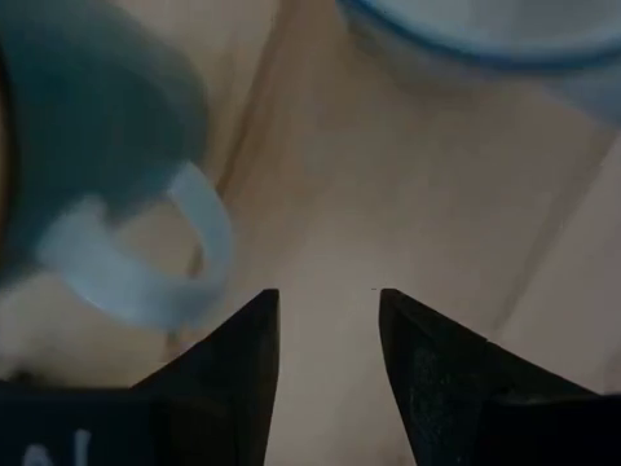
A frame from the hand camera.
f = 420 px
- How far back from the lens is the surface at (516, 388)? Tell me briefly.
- It's about 5.9 centimeters away.
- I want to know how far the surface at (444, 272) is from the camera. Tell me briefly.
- About 18.4 centimeters from the camera.
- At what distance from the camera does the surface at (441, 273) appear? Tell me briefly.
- It's 18.4 centimeters away.
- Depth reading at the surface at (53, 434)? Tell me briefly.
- I'd say 3.4 centimeters.
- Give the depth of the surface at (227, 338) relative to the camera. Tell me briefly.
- Depth: 7.5 centimeters.
